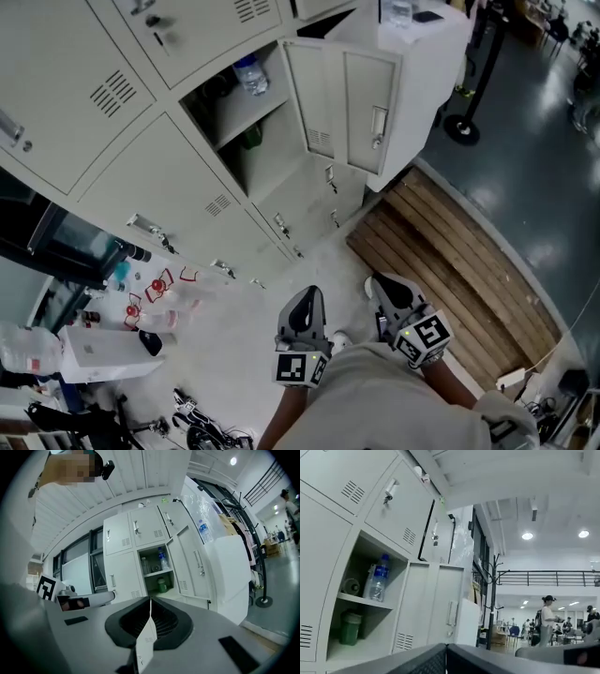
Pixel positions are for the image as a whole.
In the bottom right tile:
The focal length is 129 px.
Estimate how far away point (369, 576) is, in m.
0.593
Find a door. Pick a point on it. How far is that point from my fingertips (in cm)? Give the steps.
Where the fingertips would meet: pixel (450, 641), depth ≈ 11.0 cm
Door: pixel (441, 608), depth ≈ 49.6 cm
Ahead = object depth - fingertip depth = 49.6 - 11.0 = 38.6 cm
Right of the fingertips ≈ -0.7 cm
Down from the fingertips ≈ 5.1 cm
Straight-line distance = sqrt(ahead^2 + right^2 + down^2) = sqrt(38.6^2 + (-0.7)^2 + 5.1^2) = 38.9 cm
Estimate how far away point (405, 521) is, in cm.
53.7
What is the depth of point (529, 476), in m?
1.078
